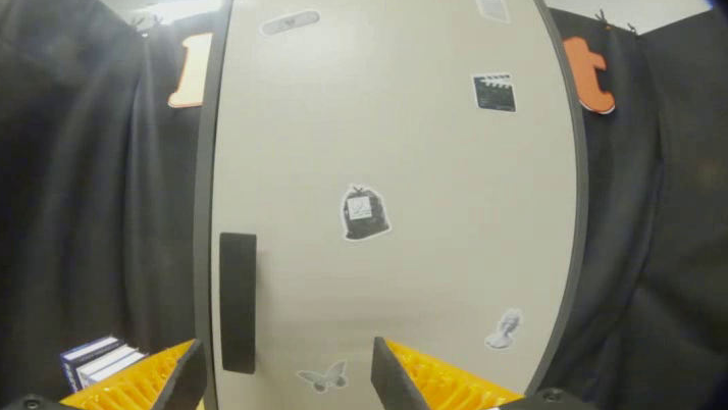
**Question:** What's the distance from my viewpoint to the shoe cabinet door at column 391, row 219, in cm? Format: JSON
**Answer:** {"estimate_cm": 28.1}

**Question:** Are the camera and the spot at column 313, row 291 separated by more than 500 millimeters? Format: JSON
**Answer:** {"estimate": false}

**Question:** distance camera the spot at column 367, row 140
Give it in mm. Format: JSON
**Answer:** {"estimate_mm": 277}

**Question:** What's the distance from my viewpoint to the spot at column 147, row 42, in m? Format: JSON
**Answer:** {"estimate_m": 0.878}

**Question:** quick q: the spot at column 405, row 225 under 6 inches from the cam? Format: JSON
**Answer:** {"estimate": false}

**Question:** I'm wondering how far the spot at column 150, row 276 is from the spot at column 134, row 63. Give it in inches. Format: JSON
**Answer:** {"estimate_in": 32.0}

